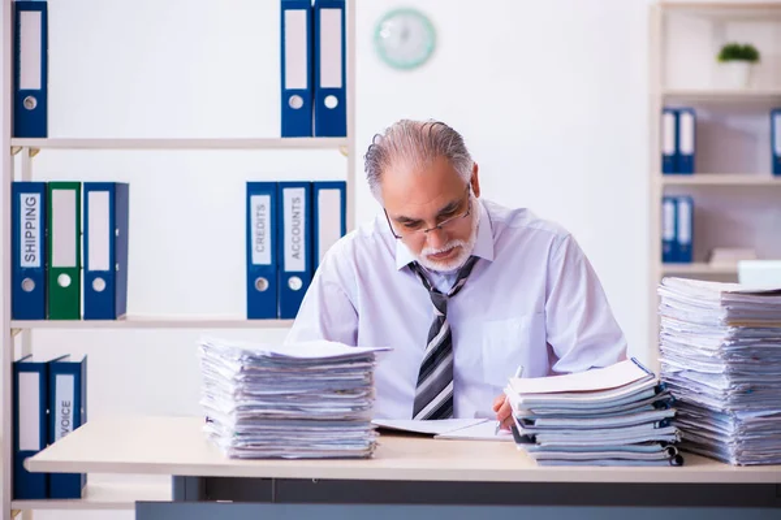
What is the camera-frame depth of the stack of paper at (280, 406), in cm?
159.4
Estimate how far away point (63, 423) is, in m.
2.88
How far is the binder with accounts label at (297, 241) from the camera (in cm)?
284.6
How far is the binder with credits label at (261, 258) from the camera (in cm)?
285.0
